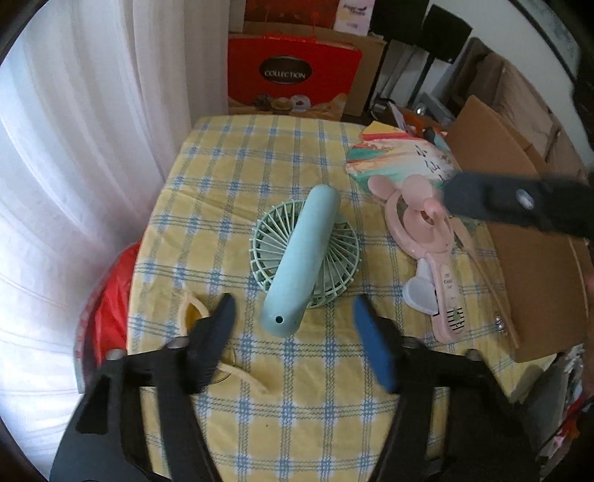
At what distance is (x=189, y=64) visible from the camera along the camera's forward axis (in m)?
0.218

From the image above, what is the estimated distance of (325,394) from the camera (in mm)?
132

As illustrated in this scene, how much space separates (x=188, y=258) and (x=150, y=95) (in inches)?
7.20

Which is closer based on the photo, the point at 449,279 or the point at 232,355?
the point at 232,355

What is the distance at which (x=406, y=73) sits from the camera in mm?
737

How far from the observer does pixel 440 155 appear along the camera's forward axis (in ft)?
0.930

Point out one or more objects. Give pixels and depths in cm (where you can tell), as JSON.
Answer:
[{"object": "mint-green hand fan", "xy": [304, 256], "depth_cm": 13.1}, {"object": "open cardboard box", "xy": [519, 241]}, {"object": "red gift bag", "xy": [293, 74], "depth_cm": 42.1}, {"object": "pink mouse-eared fan", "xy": [419, 230], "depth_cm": 18.5}, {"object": "checked tablecloth", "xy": [241, 178], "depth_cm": 21.4}, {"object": "colourful flat paper fan", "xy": [393, 155], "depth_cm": 25.7}]

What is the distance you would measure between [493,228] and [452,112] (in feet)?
2.793

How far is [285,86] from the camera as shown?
45.2cm

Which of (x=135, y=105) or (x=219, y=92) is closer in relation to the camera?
(x=135, y=105)

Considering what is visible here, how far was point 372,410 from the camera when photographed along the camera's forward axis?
0.415 ft

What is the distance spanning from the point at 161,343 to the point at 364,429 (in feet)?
0.532

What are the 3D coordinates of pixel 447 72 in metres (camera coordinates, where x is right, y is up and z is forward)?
(0.722, 0.791, 0.687)

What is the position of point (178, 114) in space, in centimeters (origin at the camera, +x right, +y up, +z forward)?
(-13.9, 14.8, 21.7)

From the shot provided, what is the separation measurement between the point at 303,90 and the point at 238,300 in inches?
19.82

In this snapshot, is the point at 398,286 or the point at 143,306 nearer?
the point at 143,306

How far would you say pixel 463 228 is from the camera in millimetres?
220

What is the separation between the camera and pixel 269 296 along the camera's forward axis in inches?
4.80
